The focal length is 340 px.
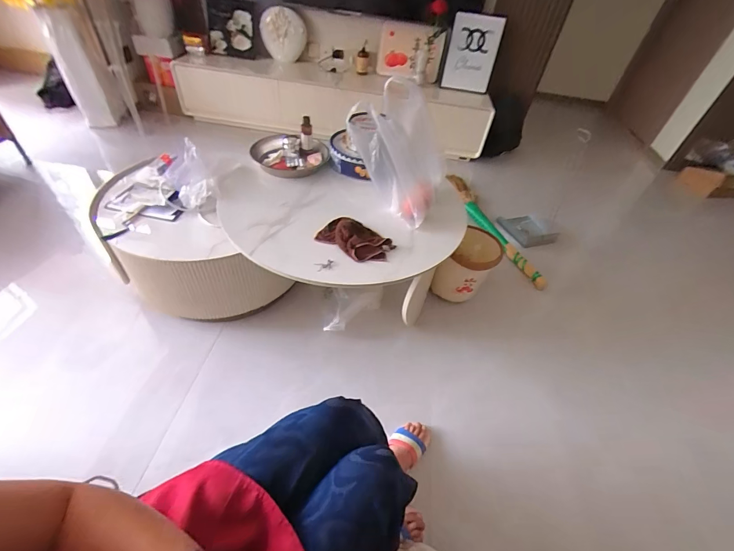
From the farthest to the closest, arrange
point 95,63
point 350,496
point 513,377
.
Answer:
point 95,63 → point 513,377 → point 350,496

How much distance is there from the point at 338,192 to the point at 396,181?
214 mm

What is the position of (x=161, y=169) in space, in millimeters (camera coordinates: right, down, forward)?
(-665, -342, 1100)

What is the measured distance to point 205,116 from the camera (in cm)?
221.1

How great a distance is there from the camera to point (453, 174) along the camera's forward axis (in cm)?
227.2

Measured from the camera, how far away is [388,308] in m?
1.327

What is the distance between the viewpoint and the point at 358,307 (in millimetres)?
1288

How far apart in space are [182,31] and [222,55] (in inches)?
11.07

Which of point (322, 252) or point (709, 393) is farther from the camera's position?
point (709, 393)

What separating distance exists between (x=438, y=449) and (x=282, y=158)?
107.1 centimetres

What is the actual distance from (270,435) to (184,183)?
886 mm

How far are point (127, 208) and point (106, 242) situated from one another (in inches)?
5.23

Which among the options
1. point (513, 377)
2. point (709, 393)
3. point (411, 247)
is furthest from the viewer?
point (709, 393)

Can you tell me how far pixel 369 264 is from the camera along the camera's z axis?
907 mm

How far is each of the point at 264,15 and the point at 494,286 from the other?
6.721 ft

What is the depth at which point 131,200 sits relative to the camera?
109.6 cm

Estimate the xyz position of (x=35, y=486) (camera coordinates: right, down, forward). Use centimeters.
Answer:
(-31.6, 20.1, 32.4)

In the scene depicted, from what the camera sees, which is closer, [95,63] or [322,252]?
[322,252]

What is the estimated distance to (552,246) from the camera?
1.932m

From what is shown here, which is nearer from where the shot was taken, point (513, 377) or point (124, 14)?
point (513, 377)

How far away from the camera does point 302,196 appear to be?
1118mm

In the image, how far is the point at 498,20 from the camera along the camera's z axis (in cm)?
196.2

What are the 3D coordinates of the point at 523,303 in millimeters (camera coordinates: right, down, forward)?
(708, 125, 1540)
